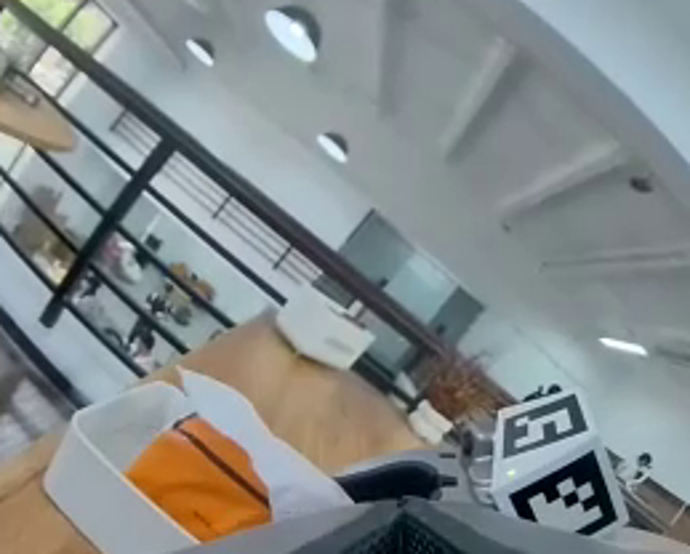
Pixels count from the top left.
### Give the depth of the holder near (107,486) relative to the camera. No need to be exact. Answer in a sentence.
Along the camera's viewing axis, the holder near (107,486) is 0.2 m out.

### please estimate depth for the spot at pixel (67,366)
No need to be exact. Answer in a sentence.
Along the camera's viewing axis, the spot at pixel (67,366) is 1.4 m out.

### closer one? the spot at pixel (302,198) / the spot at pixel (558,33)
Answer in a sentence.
Checking the spot at pixel (302,198) against the spot at pixel (558,33), the one with less depth is the spot at pixel (558,33).

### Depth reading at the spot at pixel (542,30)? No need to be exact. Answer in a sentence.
The camera sees the spot at pixel (542,30) at a depth of 1.4 m.

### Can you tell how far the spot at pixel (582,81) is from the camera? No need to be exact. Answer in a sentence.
The estimated depth of the spot at pixel (582,81) from the camera is 1.5 m.

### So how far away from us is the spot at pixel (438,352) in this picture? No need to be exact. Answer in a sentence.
From the viewpoint of this photo, the spot at pixel (438,352) is 1.2 m away.

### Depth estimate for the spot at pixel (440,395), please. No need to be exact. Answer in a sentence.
In camera coordinates, the spot at pixel (440,395) has a depth of 1.1 m.

